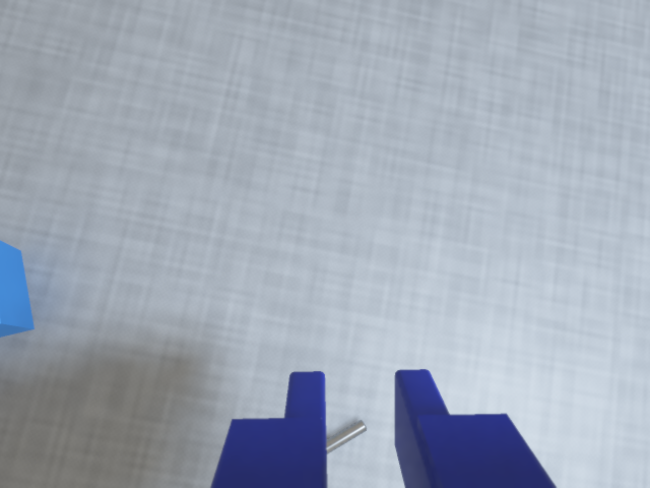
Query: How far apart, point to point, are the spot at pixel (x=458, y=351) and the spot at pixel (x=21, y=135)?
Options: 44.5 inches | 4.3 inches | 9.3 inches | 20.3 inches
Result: 9.3 inches
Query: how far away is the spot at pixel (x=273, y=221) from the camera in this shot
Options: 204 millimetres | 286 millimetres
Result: 286 millimetres
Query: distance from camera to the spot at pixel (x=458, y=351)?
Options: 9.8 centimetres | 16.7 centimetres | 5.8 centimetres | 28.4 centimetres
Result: 28.4 centimetres
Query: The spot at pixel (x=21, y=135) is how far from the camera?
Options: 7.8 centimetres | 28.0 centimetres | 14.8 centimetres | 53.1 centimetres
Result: 28.0 centimetres
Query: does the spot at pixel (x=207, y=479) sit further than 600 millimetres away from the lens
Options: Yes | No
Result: No
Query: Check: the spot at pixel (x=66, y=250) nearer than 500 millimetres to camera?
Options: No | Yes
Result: Yes
